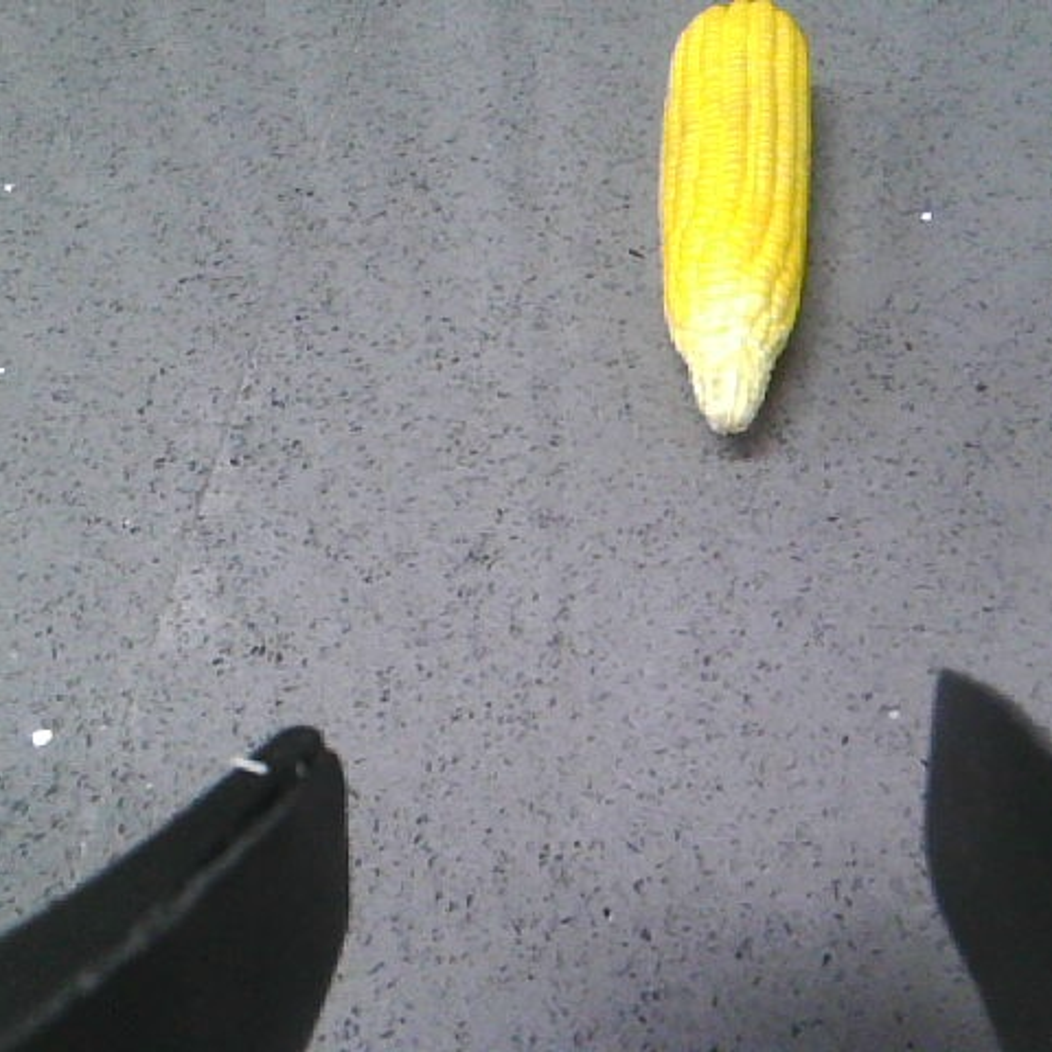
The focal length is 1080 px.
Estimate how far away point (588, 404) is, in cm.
34.2
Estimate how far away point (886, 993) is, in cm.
24.6
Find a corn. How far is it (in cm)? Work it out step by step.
Location: (737, 198)
Edge pixels: (660, 218), (809, 218)
Size in pixels = 809 - 660 = 149 px
Actual size ≈ 4.7 cm
Distance = focal length · actual size / size in pixels = 1080 · 4.7 / 149 = 34.1 cm
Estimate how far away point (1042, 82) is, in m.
0.435
